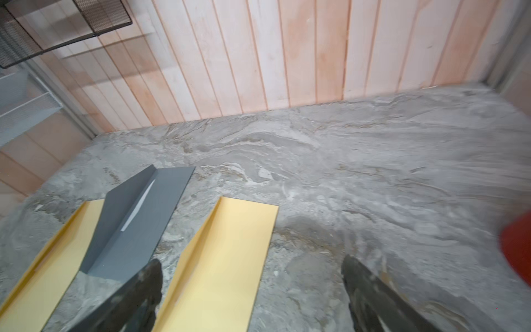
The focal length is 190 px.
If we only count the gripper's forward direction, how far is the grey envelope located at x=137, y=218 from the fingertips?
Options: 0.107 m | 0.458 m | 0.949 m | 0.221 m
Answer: 0.221 m
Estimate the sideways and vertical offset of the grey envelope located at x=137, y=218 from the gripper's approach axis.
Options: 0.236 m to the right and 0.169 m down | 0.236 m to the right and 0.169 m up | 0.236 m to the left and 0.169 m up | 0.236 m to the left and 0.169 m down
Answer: 0.236 m to the left and 0.169 m down
